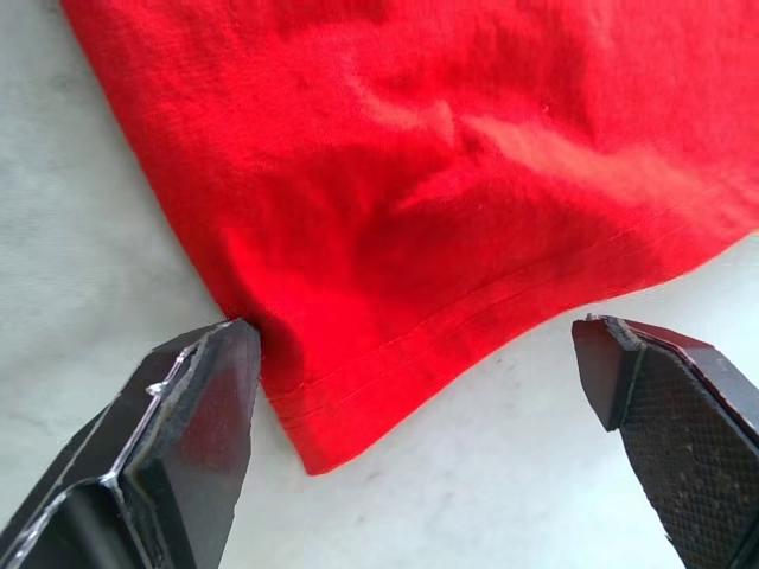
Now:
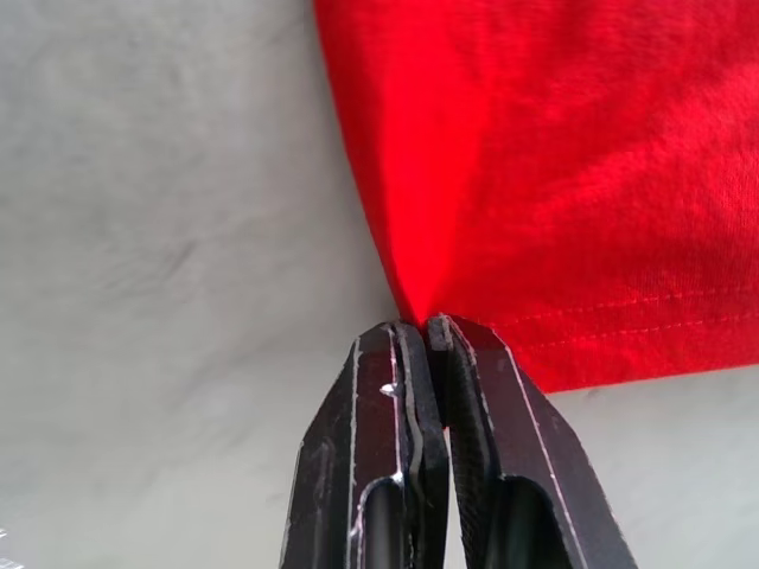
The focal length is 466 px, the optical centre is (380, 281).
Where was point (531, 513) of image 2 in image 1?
on the gripper
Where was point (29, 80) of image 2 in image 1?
out of view
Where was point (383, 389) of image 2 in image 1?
on the gripper
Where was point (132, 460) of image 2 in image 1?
out of view
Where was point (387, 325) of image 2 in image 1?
on the gripper
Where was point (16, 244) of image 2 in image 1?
out of view
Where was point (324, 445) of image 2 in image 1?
on the gripper
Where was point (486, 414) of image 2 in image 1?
on the gripper
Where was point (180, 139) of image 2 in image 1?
out of view
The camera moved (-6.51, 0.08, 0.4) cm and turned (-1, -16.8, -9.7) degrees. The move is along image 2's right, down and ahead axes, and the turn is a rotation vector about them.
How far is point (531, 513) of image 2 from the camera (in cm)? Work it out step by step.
Same point in image 1: it moves with the camera, so can't triangulate
Depth by eye: about 5.8 cm
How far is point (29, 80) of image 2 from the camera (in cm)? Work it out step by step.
Same point in image 1: out of view, so can't triangulate
Depth by eye: about 7.8 cm
